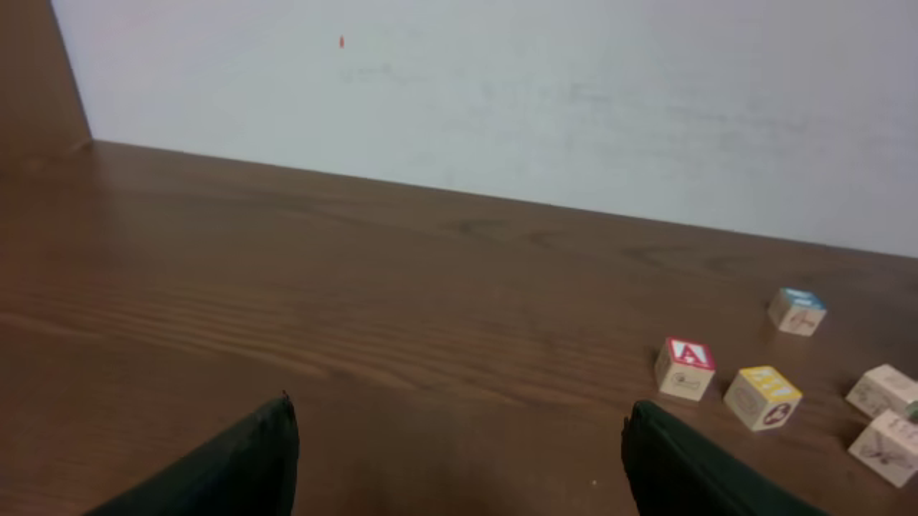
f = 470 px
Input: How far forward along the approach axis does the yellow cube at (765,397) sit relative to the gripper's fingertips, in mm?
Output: I'd say 164 mm.
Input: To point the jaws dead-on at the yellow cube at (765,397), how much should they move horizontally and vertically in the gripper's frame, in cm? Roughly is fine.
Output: You'd move 20 cm right and 14 cm down.
